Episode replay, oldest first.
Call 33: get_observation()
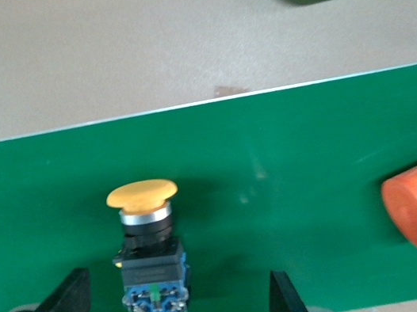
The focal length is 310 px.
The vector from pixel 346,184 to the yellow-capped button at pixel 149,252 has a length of 0.125 meters.
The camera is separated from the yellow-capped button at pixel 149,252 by 0.166 meters.
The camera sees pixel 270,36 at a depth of 0.249 meters.
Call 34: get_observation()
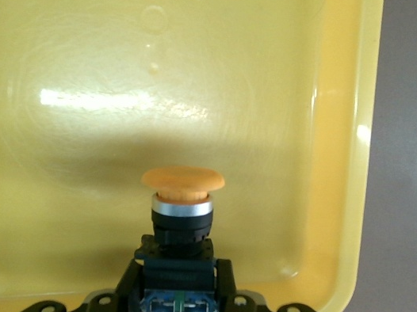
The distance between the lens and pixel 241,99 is 0.204 meters.
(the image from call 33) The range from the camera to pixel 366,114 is 0.186 meters.
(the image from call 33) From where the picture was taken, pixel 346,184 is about 0.190 meters away.
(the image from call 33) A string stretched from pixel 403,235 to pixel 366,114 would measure 0.081 meters.
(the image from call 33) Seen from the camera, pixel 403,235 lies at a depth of 0.193 meters.
